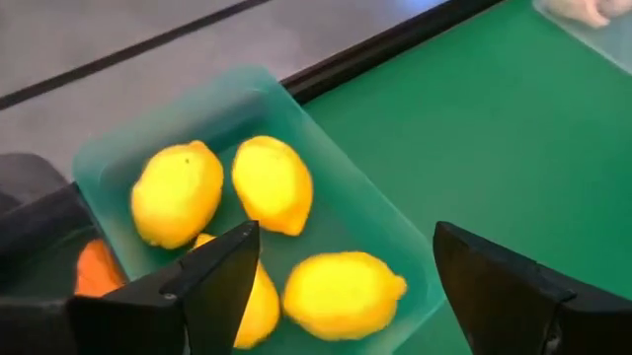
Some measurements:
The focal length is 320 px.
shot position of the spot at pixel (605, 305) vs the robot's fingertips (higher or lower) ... Lower.
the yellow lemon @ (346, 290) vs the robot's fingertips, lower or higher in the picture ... Lower.
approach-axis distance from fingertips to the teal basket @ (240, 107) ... 13.5 centimetres.
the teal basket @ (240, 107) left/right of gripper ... Left.
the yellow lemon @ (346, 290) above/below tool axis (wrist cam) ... 5.7 centimetres down.
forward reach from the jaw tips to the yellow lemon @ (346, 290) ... 4.4 centimetres.
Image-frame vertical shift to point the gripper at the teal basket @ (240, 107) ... Up.
